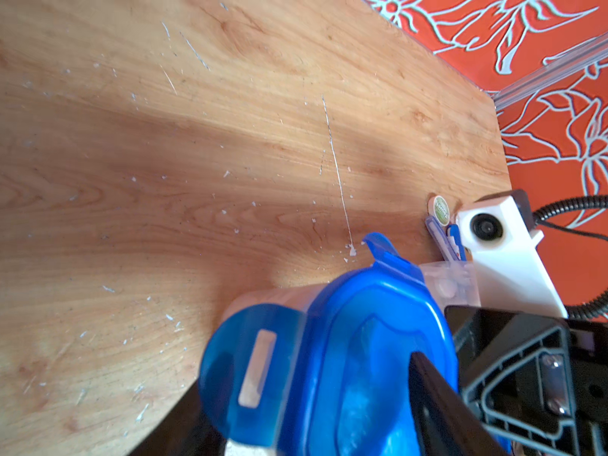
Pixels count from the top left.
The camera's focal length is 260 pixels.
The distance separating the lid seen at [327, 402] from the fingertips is 2.0 centimeters.
